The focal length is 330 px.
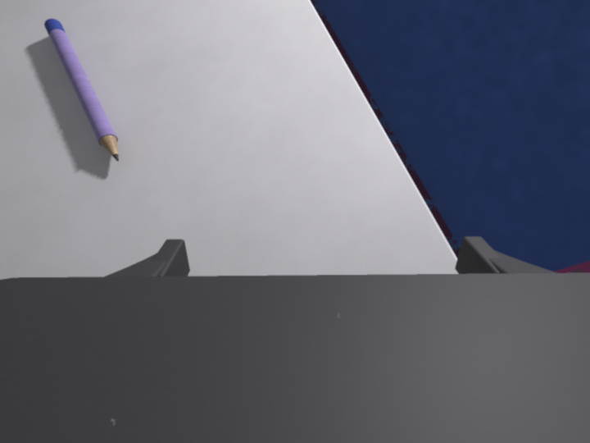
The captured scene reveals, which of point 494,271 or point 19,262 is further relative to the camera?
point 19,262

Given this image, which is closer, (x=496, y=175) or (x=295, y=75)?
(x=295, y=75)

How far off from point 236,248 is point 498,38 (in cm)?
56.0

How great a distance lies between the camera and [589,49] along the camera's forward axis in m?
0.39

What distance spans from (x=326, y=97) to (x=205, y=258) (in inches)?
4.81

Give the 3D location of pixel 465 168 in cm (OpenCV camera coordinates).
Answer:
(35.6, -11.0, 69.1)

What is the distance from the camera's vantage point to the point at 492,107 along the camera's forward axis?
567mm

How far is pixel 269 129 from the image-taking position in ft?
0.66

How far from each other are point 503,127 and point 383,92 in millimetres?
418

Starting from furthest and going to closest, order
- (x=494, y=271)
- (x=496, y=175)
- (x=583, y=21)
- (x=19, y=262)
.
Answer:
(x=496, y=175), (x=583, y=21), (x=19, y=262), (x=494, y=271)

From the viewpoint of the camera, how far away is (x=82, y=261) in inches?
6.92

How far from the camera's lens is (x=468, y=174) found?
0.69 meters

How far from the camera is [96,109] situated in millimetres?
198

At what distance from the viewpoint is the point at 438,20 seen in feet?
2.02

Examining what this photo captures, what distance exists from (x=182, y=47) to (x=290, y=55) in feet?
0.24

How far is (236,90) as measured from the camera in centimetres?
21.1

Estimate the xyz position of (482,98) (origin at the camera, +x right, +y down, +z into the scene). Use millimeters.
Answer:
(328, -216, 580)
